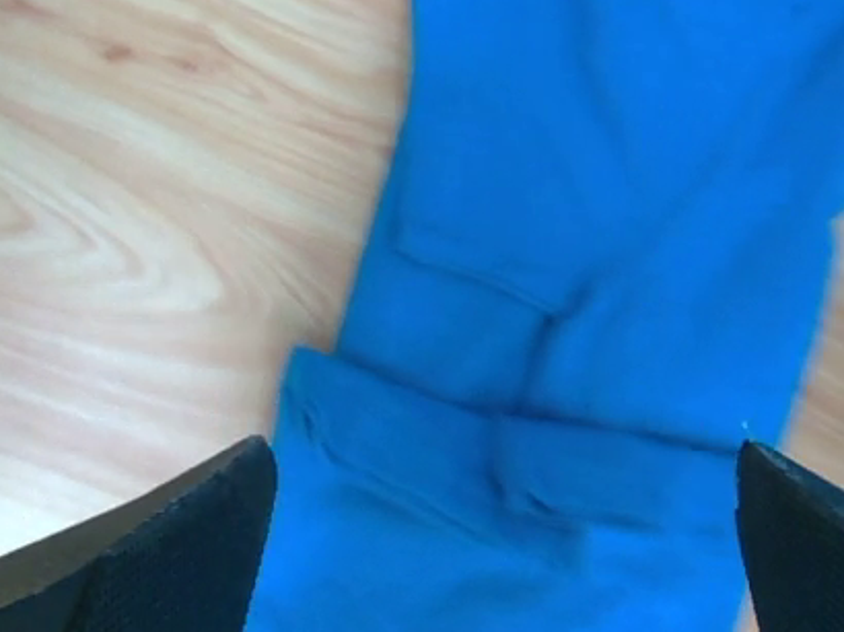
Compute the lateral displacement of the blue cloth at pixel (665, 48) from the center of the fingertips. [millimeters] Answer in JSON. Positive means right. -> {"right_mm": 62}
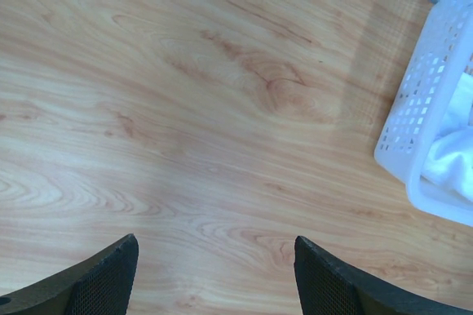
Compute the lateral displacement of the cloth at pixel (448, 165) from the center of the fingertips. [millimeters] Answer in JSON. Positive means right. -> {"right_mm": 268}
